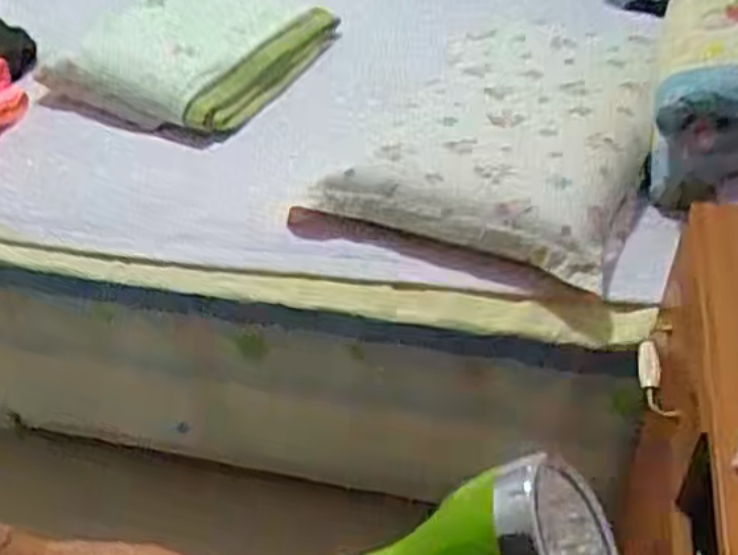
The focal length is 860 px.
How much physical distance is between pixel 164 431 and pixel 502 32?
864mm

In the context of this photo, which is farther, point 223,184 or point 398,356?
point 223,184

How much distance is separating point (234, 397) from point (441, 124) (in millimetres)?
519

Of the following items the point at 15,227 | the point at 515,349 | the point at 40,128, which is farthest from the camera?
the point at 40,128

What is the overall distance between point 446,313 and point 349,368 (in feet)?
0.539

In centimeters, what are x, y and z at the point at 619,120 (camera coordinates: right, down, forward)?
(36.3, -22.6, 131.3)

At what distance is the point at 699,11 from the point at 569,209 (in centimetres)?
43.2

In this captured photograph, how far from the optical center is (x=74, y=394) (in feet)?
4.500

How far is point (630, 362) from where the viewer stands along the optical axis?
1.072m

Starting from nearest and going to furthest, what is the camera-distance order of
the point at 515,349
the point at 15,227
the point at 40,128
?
the point at 515,349 < the point at 15,227 < the point at 40,128

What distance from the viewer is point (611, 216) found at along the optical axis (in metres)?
1.160

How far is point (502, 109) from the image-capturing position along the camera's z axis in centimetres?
129.1

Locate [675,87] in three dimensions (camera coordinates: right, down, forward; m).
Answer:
(0.392, -0.242, 1.169)

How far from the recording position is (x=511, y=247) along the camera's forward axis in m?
1.131

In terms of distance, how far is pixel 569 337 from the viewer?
110.5cm

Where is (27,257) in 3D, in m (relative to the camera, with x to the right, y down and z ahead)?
(-0.510, -0.031, 1.260)

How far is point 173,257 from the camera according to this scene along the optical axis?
4.025ft

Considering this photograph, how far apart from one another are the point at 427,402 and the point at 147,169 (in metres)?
0.623

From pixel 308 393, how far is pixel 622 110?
617mm

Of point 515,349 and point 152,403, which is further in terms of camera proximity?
point 152,403

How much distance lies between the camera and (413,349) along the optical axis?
1.184 m

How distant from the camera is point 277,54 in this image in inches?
60.35

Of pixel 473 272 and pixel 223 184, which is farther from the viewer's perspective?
pixel 223 184
